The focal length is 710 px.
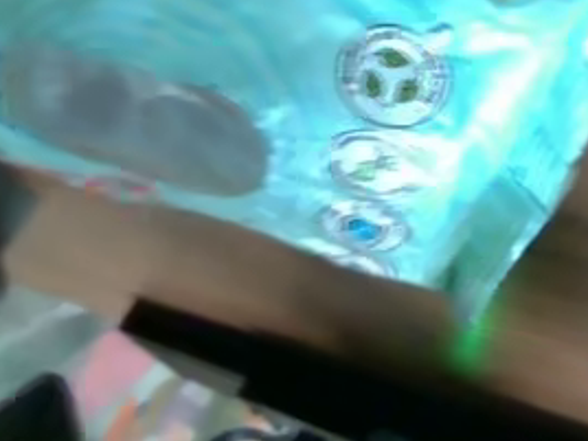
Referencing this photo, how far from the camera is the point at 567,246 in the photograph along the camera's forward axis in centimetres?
14.4

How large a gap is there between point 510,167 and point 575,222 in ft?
0.166

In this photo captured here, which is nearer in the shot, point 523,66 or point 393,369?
point 523,66

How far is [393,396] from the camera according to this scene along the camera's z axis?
0.303 meters

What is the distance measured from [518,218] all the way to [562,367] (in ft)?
0.386

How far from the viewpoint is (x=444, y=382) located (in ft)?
0.858

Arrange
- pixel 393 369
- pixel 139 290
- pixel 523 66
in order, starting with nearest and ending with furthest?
pixel 523 66
pixel 393 369
pixel 139 290

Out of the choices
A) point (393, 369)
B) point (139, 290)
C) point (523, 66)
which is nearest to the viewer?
point (523, 66)

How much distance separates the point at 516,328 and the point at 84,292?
1.093 ft

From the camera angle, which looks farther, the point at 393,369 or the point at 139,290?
the point at 139,290

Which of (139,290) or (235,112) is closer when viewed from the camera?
(235,112)

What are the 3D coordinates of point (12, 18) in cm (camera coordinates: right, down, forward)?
(-3.9, -2.8, 10.0)

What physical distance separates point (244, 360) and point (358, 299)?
0.136 m

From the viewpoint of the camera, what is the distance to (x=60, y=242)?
376 millimetres

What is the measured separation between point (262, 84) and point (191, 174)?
21 mm

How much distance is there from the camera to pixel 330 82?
0.086m

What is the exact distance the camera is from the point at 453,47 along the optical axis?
0.260ft

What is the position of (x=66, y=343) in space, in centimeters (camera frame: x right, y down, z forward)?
(-25.7, 13.9, 85.9)

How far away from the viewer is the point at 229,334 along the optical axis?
1.196ft

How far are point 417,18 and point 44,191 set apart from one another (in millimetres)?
258

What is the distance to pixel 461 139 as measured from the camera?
0.086 m

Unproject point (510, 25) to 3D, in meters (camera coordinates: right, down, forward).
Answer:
(0.024, -0.022, 0.077)

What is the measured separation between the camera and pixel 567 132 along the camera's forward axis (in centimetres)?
8.6
